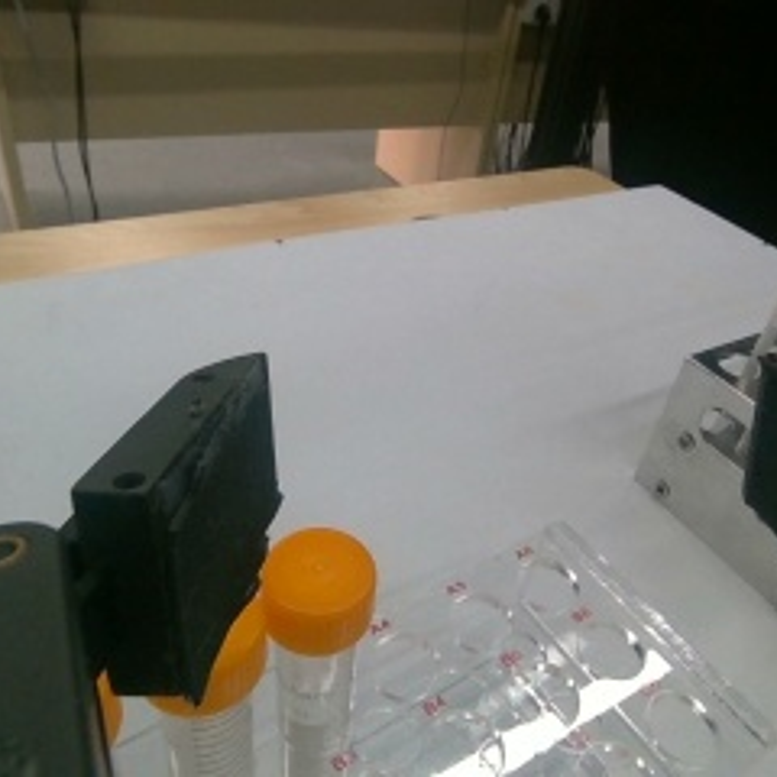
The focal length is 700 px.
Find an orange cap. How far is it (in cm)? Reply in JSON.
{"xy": [318, 574], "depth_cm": 12.4}
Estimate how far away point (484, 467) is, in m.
0.328
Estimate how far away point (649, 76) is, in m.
1.427
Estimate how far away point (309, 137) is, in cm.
252.6
